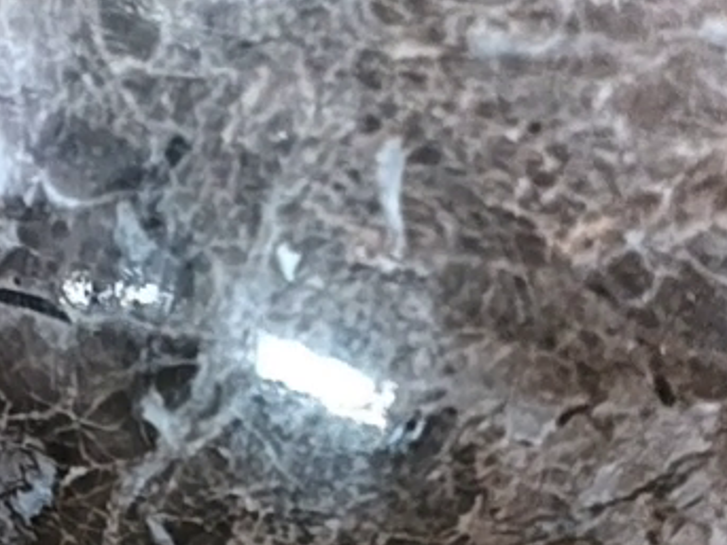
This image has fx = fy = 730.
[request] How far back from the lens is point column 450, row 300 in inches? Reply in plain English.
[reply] Its depth is about 2.8 inches.
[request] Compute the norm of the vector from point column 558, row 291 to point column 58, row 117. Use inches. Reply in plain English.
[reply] Around 2.3 inches.
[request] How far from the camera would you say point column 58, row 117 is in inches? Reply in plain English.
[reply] It's roughly 3.1 inches from the lens.
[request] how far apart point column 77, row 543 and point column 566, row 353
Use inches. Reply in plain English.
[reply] Estimated: 3.0 inches.
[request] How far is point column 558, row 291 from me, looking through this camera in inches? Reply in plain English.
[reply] Looks like 2.6 inches.
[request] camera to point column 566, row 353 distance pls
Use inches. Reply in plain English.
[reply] About 2.7 inches.
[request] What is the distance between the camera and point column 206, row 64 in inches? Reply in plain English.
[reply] It's roughly 2.8 inches from the lens.
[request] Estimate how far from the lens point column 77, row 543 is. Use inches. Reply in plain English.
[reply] I'd estimate 3.9 inches.
